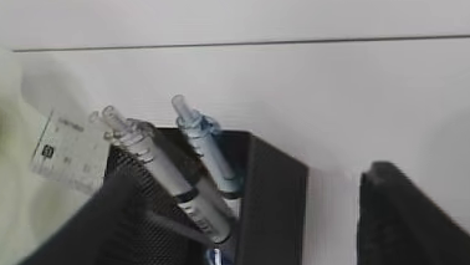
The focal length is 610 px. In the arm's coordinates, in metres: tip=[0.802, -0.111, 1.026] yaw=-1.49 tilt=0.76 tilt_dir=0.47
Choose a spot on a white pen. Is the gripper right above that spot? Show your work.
White pen: pixel (198, 127)
Spot straight below the gripper: (389, 205)
Gap right in the image ≈ -0.065 m
Gap up in the image ≈ 0.032 m
Image right, in the arm's axes = (cos(yaw), sin(yaw)) = (cos(-1.49), sin(-1.49)) = (0.081, -0.997)
Image up, in the arm's axes = (-sin(yaw), cos(yaw)) = (0.997, 0.081)
Move = gap right × image right + gap up × image up = -0.065 × (0.081, -0.997) + 0.032 × (0.997, 0.081) = (0.027, 0.067) m
Target = tip + move = (0.802, -0.111) + (0.027, 0.067) = (0.829, -0.044) m
Distance to move = √(0.027² + 0.067²) = 0.072 m
Lined up (within 0.02 m)? 0.072 ≥ 0.02, so no
